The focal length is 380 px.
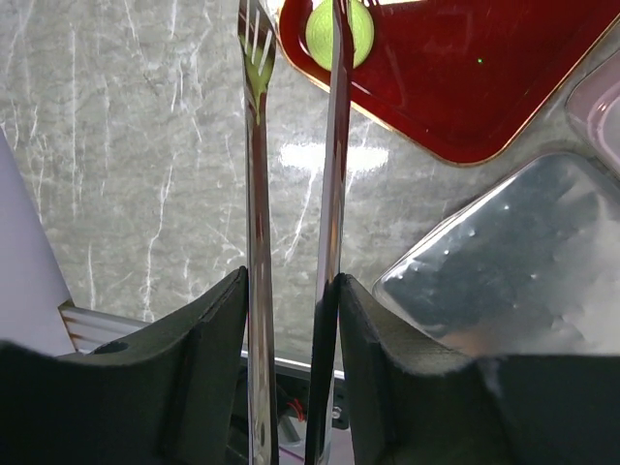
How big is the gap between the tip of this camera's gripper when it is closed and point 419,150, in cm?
16.6

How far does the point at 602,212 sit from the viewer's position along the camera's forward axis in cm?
25.0

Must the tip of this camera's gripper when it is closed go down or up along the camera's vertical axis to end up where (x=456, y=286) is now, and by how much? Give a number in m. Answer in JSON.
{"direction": "down", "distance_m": 0.024}

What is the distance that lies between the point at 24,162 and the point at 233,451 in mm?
362

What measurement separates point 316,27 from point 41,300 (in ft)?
1.517

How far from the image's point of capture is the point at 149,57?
11.78 inches

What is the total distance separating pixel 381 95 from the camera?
0.847 ft

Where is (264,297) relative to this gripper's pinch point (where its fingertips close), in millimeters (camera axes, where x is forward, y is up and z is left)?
(0, -7, 11)

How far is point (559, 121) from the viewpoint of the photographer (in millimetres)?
235

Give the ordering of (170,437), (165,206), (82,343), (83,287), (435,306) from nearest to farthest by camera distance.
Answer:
(170,437) → (435,306) → (165,206) → (83,287) → (82,343)

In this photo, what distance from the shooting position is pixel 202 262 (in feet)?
1.263

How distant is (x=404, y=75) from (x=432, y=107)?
28 mm

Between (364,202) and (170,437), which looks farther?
(364,202)

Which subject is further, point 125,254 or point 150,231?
point 125,254

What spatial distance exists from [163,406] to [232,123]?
0.271 meters

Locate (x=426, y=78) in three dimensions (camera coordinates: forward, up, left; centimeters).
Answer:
(24.5, 10.1, -7.7)

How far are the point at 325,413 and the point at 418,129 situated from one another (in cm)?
20.4

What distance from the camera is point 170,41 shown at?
11.34 inches

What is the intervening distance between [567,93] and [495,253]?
11.6 cm

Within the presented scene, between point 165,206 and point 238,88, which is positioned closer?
point 238,88

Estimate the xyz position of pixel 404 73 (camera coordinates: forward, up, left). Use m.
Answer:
(0.247, 0.106, -0.063)

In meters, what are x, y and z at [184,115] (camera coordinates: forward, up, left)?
(0.314, 0.099, 0.103)

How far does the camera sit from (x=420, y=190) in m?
0.282

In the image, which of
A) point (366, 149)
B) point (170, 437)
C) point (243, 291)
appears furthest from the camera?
point (366, 149)

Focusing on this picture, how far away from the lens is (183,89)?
0.303 metres

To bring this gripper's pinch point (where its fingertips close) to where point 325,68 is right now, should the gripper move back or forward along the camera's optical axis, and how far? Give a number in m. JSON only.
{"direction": "forward", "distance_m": 0.105}

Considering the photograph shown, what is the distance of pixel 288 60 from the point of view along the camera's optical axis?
0.260 m
